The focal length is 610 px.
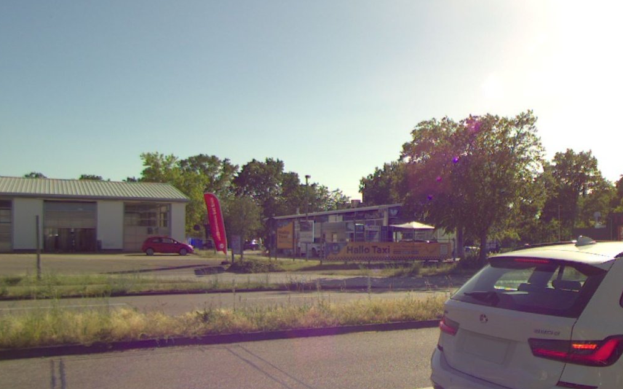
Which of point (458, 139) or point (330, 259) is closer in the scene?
point (458, 139)

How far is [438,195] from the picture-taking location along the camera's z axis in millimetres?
30172

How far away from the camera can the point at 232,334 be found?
8.71 meters

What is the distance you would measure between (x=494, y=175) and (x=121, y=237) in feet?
119

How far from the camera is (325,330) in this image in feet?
29.4

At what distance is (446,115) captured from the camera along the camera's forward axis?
33547 millimetres

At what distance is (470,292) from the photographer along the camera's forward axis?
3.89 meters

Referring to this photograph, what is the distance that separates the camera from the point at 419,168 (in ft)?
109

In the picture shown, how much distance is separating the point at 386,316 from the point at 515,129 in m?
26.5

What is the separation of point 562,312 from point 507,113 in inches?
1215

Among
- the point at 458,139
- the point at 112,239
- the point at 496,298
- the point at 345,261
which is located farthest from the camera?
the point at 112,239

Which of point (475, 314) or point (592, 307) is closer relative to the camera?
point (592, 307)

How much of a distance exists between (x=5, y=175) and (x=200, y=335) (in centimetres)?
5647

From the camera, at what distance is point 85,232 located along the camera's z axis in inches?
2177

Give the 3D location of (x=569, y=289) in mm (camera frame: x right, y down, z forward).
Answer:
(1530, 532, 3386)

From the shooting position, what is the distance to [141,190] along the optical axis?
57.1m

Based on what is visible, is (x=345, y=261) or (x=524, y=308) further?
(x=345, y=261)

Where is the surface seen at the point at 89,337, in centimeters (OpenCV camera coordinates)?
(-275, 174, 803)

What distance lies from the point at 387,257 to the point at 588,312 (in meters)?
32.0

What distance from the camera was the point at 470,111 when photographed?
3228 cm

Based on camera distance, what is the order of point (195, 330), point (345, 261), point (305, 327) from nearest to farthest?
point (195, 330)
point (305, 327)
point (345, 261)

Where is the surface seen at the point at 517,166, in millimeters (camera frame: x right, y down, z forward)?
(11441, -1542, 32509)

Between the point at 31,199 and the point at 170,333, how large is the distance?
49234 millimetres
